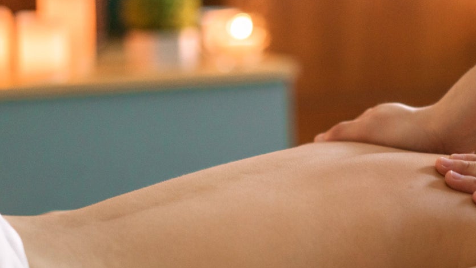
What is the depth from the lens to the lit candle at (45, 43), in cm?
246.1
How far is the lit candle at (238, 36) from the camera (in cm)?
272.1
